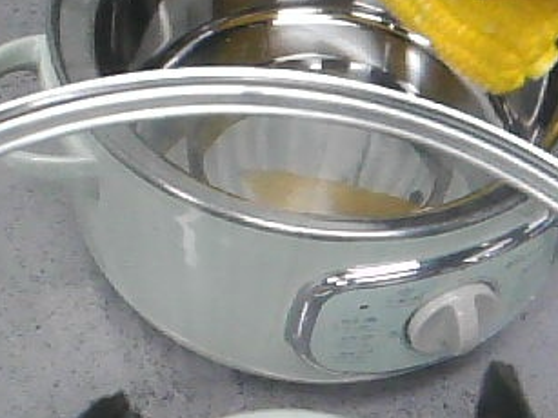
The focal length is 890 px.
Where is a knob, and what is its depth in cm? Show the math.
Pixel: (455, 318)
Edge pixels: (410, 344), (498, 300)
Size in pixels = √((498 - 410)² + (344 - 300)²) = 98 px
Physical size ≈ 3.9 cm
Distance from the camera = focal length · physical size / size in pixels = 890 · 3.9 / 98 = 35.4 cm
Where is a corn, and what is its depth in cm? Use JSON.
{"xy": [498, 37], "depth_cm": 35.6}
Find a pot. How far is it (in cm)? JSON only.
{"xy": [309, 253], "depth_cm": 32.2}
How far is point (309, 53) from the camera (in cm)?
48.6
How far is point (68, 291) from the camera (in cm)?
44.8
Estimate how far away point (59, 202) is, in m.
0.479
